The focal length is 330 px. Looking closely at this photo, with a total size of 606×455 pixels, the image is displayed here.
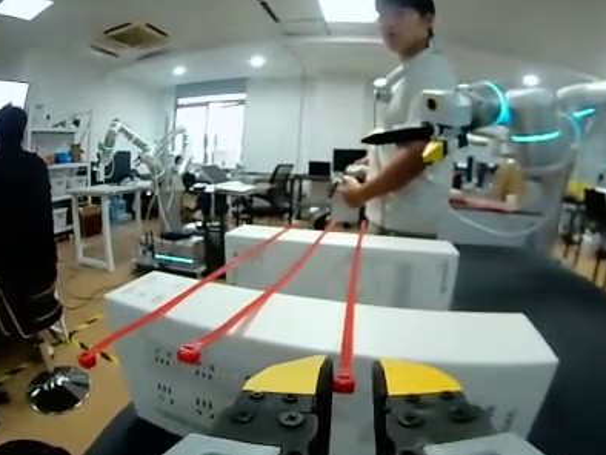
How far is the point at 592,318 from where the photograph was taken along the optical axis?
334 mm

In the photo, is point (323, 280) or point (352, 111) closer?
point (323, 280)

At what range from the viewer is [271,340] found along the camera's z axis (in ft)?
0.52

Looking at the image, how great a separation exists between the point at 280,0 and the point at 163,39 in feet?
5.71

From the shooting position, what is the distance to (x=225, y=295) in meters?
0.21

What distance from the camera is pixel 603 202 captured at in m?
1.87

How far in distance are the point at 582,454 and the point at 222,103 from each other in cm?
601.9

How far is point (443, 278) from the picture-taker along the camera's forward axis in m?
0.34

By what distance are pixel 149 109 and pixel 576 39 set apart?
21.755ft

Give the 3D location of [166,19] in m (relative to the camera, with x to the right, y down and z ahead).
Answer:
(-1.618, -2.251, 2.856)

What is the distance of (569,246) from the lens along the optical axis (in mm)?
2793

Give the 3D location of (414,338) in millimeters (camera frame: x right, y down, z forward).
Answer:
(57, 59, 157)

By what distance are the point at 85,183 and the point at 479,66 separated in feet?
19.43

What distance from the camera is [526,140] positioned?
49.8 centimetres

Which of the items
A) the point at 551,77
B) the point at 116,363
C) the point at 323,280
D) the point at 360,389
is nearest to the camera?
the point at 360,389

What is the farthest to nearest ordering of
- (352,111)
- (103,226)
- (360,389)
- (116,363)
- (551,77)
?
(352,111) > (551,77) > (103,226) > (116,363) > (360,389)

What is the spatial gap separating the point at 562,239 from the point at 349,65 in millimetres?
3805

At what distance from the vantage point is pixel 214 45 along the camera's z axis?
3676mm

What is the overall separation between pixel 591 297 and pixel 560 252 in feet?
10.74

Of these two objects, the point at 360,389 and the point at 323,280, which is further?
the point at 323,280

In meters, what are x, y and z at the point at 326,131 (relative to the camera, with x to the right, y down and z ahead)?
(0.359, -1.549, 5.099)

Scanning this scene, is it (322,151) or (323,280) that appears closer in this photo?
(323,280)

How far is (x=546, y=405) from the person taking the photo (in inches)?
8.00
